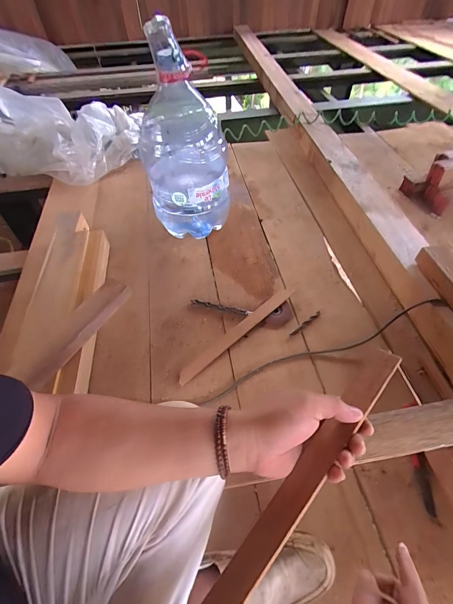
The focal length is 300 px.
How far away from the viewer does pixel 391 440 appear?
45.3 centimetres

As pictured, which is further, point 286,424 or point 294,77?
point 294,77

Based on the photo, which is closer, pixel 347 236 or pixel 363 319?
pixel 363 319

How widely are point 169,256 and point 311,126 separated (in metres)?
0.915

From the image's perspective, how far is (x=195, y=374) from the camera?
70.3 cm

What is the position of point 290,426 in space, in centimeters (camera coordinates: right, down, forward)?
(6.2, 12.0, 29.0)

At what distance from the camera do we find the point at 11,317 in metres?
1.064

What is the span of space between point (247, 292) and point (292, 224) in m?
0.324

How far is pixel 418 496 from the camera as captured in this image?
55.1 centimetres

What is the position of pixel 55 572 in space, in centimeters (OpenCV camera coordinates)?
(-17.9, 28.5, 31.5)

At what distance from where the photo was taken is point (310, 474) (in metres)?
0.296

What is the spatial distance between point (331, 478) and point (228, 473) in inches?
3.91

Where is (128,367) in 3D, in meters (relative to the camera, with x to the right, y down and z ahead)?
(-0.234, 0.157, 0.715)

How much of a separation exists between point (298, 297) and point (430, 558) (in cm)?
56.5

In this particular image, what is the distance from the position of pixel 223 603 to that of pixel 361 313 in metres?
0.707

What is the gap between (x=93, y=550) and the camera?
0.325 meters

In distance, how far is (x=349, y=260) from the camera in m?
0.914

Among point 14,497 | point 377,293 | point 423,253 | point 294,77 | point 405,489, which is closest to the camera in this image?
point 14,497

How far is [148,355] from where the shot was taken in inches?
29.05

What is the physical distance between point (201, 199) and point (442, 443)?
76.8cm

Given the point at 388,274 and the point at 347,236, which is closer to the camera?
the point at 388,274

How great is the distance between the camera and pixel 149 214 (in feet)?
3.704

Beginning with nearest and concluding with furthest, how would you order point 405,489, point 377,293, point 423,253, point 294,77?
point 405,489
point 423,253
point 377,293
point 294,77
